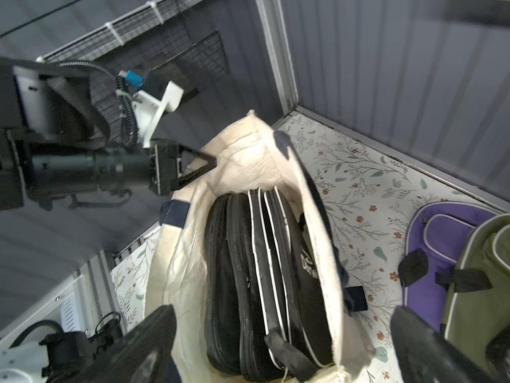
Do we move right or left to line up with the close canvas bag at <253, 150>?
Left

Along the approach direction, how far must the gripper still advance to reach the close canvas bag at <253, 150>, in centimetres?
31.9 cm

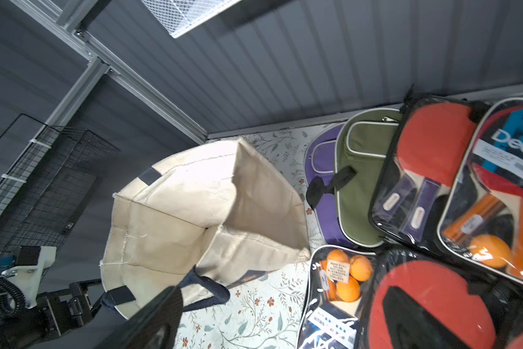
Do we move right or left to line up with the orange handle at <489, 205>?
Right

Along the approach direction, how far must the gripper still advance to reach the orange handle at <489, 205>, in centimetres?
19.5 cm

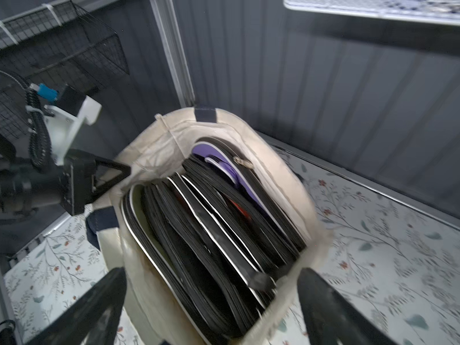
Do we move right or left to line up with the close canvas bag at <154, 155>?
Left

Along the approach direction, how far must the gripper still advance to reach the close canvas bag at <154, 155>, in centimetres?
25.8 cm

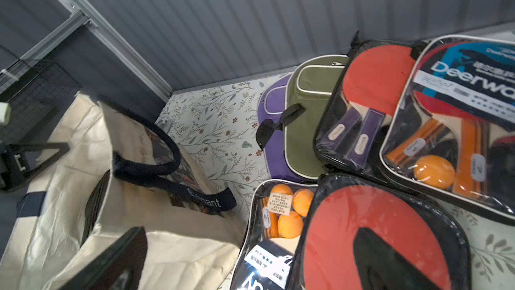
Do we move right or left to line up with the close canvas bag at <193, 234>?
Left

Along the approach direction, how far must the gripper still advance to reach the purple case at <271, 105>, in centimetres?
42.3 cm

